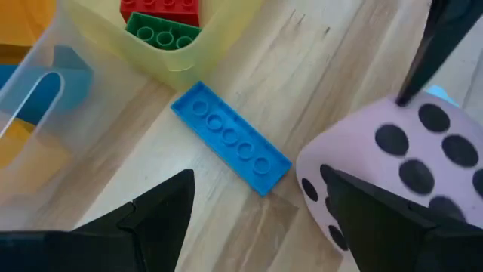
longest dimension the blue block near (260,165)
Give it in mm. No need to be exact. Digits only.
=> 98
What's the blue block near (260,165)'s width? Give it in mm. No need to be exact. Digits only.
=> 32
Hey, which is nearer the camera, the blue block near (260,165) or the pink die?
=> pink die
